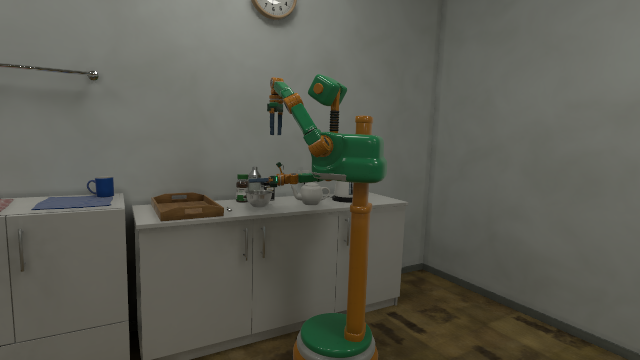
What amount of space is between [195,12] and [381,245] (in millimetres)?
1771

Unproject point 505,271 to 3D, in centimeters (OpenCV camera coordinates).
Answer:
(131.1, 64.6, 251.6)

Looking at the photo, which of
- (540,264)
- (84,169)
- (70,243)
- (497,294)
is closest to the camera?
(70,243)

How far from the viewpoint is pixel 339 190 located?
2268 millimetres

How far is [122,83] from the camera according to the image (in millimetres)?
1862

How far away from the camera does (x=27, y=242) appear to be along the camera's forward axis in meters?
1.401

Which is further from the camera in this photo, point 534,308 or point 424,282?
point 424,282

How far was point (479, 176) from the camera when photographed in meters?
2.662

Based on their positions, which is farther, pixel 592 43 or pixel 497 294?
pixel 497 294

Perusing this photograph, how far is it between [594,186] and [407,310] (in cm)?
134.3

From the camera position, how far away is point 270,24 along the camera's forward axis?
221.2 cm

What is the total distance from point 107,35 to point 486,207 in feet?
8.584

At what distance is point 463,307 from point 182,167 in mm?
2068

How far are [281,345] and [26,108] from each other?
1732 millimetres

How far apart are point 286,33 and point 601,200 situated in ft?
6.912

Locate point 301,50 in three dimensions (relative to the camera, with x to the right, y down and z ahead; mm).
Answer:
(-121, -850, 2336)

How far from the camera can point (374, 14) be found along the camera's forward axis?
8.470 feet

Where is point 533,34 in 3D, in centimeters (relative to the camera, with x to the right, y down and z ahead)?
(137.8, -93.9, 229.8)

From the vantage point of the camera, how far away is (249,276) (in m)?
1.867

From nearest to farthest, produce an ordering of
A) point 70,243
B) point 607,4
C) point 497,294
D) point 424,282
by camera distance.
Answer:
point 70,243, point 607,4, point 497,294, point 424,282

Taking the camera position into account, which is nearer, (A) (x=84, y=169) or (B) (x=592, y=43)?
(A) (x=84, y=169)

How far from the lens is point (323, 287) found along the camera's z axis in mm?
2111

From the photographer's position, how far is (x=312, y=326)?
1777 millimetres
